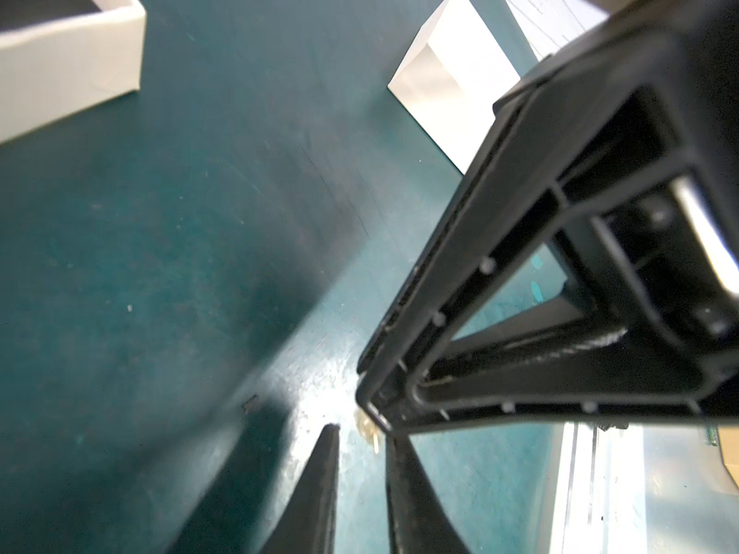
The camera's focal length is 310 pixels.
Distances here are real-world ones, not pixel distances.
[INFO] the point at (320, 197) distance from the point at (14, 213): 95 millimetres
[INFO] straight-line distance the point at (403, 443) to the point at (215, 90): 137 millimetres
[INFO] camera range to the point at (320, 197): 141 millimetres
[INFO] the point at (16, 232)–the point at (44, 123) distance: 32 millimetres
